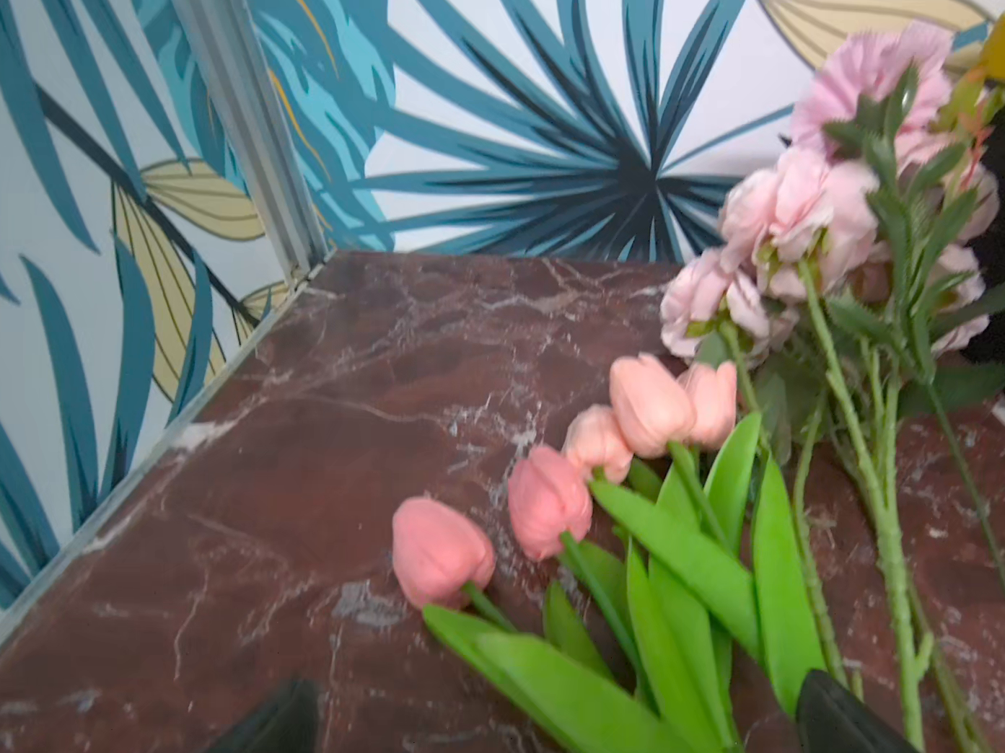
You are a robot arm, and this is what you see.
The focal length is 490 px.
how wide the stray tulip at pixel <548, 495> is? Approx. 3.3 centimetres
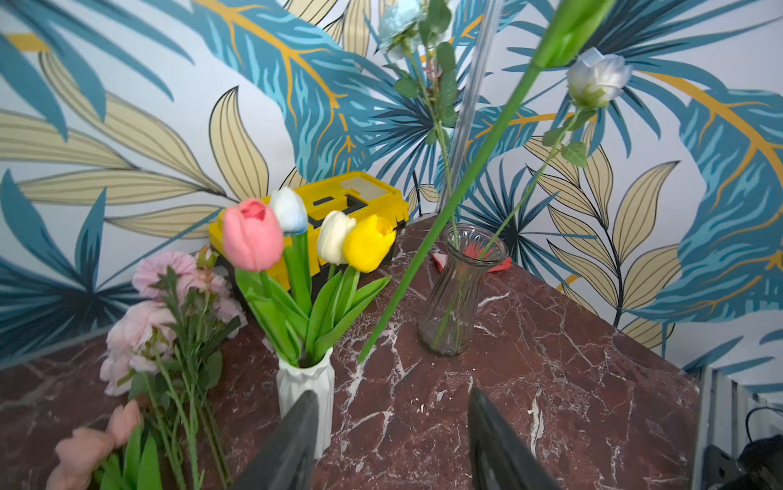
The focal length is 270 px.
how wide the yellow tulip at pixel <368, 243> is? Approx. 3.2 centimetres
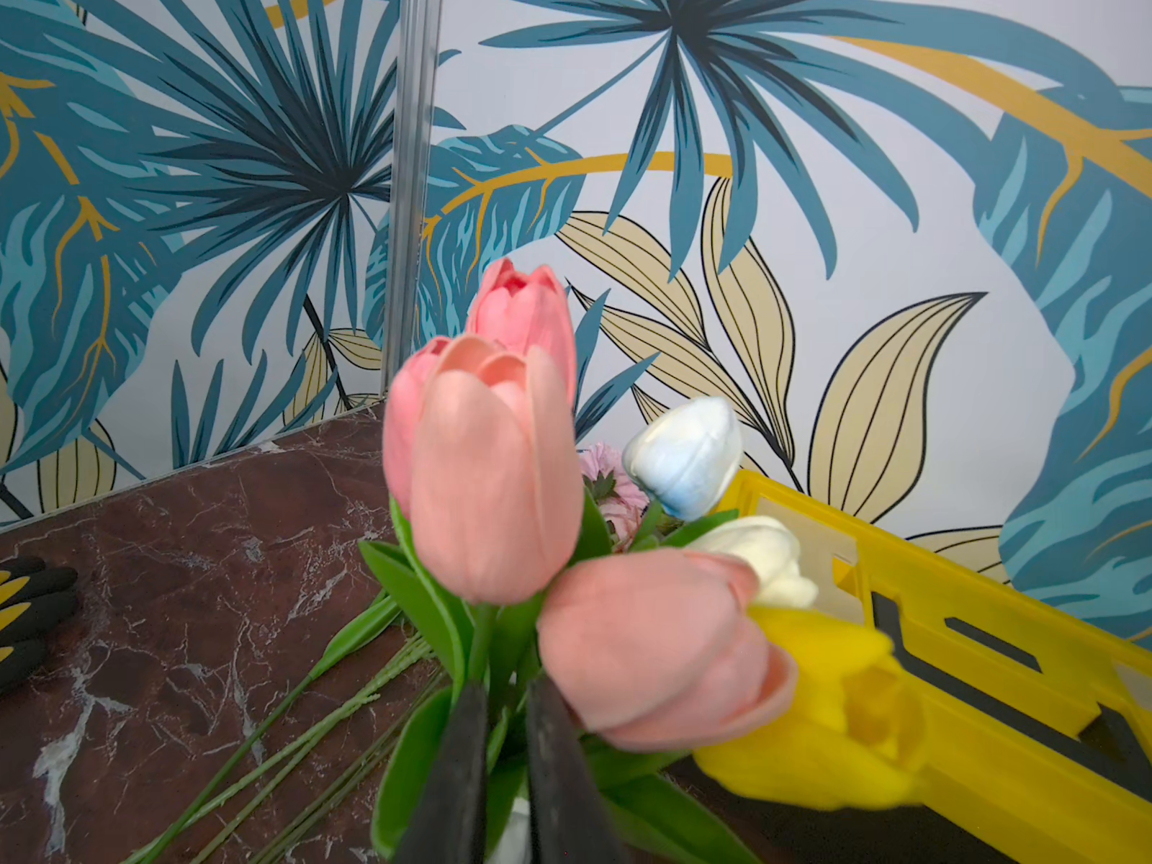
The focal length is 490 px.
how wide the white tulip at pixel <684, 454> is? Approx. 3.9 centimetres
